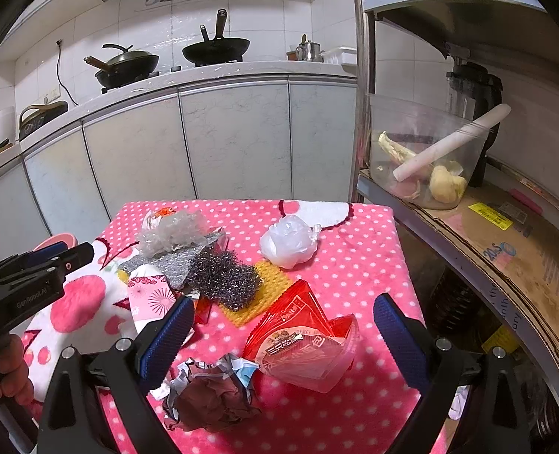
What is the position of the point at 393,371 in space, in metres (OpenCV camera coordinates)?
(0.098, 0.124, 0.150)

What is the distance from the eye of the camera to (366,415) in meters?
0.122

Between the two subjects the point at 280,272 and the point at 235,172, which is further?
the point at 235,172

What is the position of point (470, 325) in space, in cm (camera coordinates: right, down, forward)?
(52.2, 26.7, 41.9)

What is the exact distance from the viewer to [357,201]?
492mm

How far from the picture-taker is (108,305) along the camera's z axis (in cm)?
21.7

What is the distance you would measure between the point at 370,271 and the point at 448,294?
430 millimetres

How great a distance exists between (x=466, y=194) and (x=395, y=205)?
0.589 ft

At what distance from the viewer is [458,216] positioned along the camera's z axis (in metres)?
0.281

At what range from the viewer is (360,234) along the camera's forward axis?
1.017 feet

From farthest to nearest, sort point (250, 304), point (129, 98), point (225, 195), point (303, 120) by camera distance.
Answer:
1. point (225, 195)
2. point (303, 120)
3. point (129, 98)
4. point (250, 304)

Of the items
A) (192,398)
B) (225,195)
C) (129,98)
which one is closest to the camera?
(192,398)

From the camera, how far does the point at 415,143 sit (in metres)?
0.341

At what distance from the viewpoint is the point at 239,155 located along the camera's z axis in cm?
82.2

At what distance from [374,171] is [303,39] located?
1046mm

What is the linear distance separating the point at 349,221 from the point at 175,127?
678 millimetres

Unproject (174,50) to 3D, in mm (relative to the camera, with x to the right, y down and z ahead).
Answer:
(-592, -996, 895)

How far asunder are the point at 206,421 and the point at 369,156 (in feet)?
1.601

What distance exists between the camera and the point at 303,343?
16.1 centimetres

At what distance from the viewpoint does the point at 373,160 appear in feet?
1.389

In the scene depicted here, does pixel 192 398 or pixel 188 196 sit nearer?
pixel 192 398

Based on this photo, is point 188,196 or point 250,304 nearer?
point 250,304

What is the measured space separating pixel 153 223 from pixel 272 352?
0.251 m
